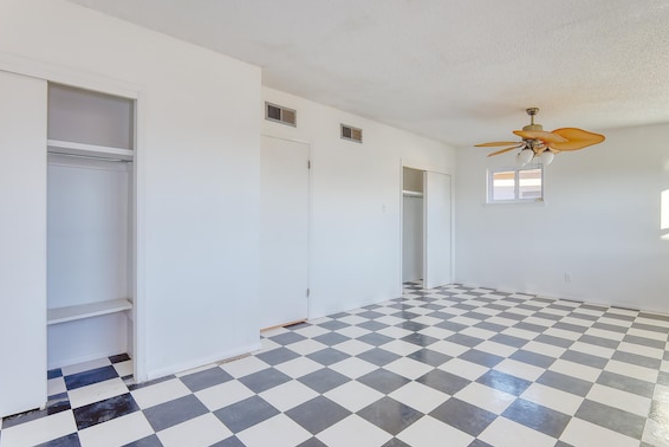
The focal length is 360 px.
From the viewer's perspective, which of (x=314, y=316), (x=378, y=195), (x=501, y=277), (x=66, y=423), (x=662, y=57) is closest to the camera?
(x=66, y=423)

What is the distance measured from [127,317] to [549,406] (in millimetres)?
3317

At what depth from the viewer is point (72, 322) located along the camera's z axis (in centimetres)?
294

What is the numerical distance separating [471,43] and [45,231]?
3.18 m

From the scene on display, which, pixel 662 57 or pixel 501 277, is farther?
pixel 501 277

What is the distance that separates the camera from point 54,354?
9.42 feet

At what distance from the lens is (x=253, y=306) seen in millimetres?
3265

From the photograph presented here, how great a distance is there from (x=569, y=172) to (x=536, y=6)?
3.83 m

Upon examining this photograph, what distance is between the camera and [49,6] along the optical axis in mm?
2300

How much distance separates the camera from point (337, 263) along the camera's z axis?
4.54 metres

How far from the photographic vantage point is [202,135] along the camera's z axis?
9.59ft

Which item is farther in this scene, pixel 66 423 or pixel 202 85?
pixel 202 85

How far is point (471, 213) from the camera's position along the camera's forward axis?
6.41 m

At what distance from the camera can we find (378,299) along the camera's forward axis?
5083 millimetres

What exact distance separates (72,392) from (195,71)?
2476 mm

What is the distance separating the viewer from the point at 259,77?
10.7 ft

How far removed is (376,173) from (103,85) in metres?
3.33

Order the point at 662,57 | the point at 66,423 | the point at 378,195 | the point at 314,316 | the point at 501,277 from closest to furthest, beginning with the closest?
the point at 66,423 < the point at 662,57 < the point at 314,316 < the point at 378,195 < the point at 501,277

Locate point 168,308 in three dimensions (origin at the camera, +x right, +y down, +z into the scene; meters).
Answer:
(-1.26, 0.65, 2.77)

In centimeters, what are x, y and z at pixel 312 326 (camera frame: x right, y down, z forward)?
(-24, 114, 396)

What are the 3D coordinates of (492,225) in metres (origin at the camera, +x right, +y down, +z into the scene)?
(2.74, 0.04, 6.14)

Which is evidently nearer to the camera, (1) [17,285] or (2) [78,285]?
(1) [17,285]

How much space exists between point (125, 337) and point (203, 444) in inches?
67.9
